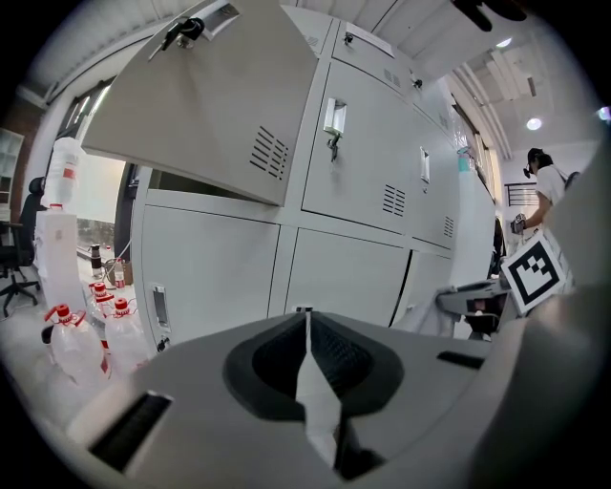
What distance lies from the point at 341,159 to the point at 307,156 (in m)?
0.067

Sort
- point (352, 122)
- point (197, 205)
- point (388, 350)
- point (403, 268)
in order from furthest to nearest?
point (403, 268) > point (352, 122) > point (197, 205) > point (388, 350)

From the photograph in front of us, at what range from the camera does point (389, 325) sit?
0.334 meters

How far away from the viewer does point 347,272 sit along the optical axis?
27.9cm

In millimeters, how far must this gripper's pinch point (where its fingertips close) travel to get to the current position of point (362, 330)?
43

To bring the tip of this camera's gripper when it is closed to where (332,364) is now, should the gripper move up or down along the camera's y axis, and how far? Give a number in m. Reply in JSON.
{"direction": "down", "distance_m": 0.024}

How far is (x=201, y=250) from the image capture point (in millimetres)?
208

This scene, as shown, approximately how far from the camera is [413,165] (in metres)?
0.303

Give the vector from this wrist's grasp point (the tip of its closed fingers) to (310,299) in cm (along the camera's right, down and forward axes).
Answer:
(-0.1, 5.3, 15.5)

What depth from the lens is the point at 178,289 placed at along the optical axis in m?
0.201

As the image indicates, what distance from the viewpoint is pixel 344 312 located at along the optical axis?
28.8cm

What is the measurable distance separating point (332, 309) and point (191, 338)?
29.8 centimetres

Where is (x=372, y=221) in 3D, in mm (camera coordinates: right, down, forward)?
(137, -48, 282)

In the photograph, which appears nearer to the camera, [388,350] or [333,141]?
[388,350]

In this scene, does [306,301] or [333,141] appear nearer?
[333,141]

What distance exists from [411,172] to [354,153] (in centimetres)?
18.1

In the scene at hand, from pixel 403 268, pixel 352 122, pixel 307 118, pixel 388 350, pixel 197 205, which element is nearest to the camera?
pixel 388 350

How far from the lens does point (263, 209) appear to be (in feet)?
0.748

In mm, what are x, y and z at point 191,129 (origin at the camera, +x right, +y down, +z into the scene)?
(-111, -110, 93)

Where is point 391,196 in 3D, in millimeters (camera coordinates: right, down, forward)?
(192, -109, 290)

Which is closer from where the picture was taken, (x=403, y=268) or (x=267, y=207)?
(x=267, y=207)

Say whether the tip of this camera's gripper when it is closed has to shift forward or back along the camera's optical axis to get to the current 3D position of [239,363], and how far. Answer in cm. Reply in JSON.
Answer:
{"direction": "back", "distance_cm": 6.3}

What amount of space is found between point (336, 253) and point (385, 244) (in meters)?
0.122

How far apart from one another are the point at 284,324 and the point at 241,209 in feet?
0.639

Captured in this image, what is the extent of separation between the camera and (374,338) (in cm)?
6.6

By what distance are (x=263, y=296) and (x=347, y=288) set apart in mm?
166

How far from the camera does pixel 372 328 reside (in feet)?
0.259
